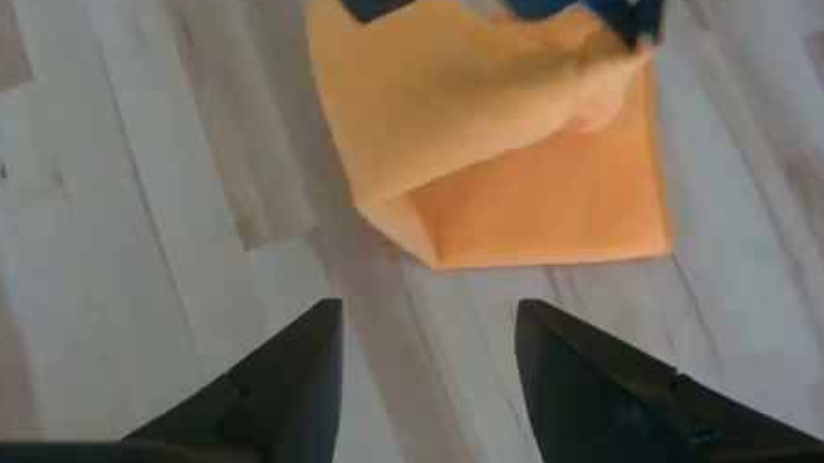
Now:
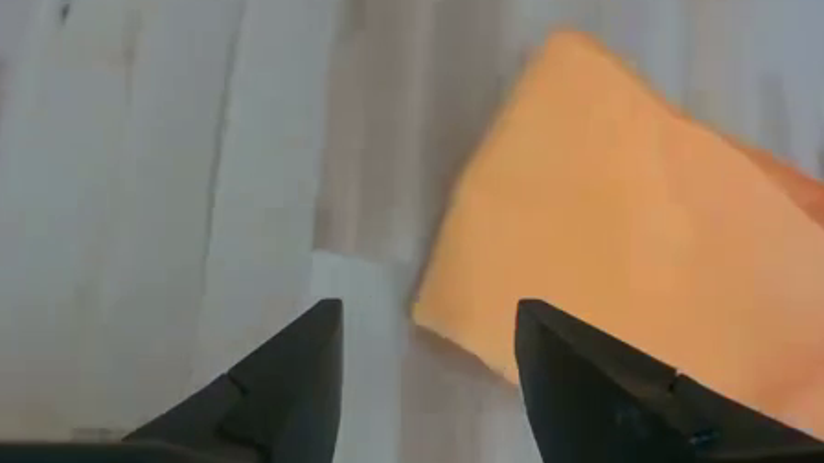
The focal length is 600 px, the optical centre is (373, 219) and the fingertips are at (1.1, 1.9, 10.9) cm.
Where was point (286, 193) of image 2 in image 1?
[210, 222]
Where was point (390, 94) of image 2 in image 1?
[249, 112]
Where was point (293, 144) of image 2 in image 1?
[198, 184]
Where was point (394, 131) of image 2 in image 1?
[264, 137]
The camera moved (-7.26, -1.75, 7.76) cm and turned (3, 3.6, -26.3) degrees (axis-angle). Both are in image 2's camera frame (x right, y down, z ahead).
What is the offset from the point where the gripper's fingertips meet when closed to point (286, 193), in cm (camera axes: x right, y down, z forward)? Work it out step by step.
In image 1: (210, 222)
Lens distortion: small
Corrected for the turn = (210, 222) rotated by (-3, -3.6, 26.3) degrees = (179, 170)
Shift in x = 179 - 286 = -107 px
Pixels from centre = 179 - 373 = -194 px
Depth = (focal length · move right - pixels from centre · move ahead) / shift = (600 · (-7.26) - (-194) · 7.76) / (-107) = (-4356 - (-1505.44)) / (-107) = -2850.56 / (-107) = 26.6 cm
Right of the camera = (x - centre x) · depth / focal length = (286 - 373) · 26.6 / 600 = -3.9 cm
Down from the camera = (y - centre y) · depth / focal length = (193 - 219) · 26.6 / 600 = -1.2 cm
From the fingertips = (right, down, depth) - fingertips = (-3.9, -1.2, 26.6) - (1.1, 1.9, 10.9) = (-5.0, -3.1, 15.7) cm
If I closed now, would that point be between the fingertips? no
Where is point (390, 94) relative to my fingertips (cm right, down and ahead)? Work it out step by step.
In image 1: (249, 112)
Lens distortion: small
Corrected for the turn = (249, 112) rotated by (-3, -3.6, 26.3) degrees = (266, 90)
Shift in x = 266 - 390 = -124 px
Pixels from centre = 266 - 373 = -107 px
Depth = (focal length · move right - pixels from centre · move ahead) / shift = (600 · (-7.26) - (-107) · 7.76) / (-124) = (-4356 - (-830.32)) / (-124) = -3525.68 / (-124) = 28.4 cm
Right of the camera = (x - centre x) · depth / focal length = (390 - 373) · 28.4 / 600 = 0.8 cm
Down from the camera = (y - centre y) · depth / focal length = (94 - 219) · 28.4 / 600 = -5.9 cm
From the fingertips = (right, down, depth) - fingertips = (0.8, -5.9, 28.4) - (1.1, 1.9, 10.9) = (-0.3, -7.8, 17.5) cm
If I closed now, would that point be between the fingertips? no
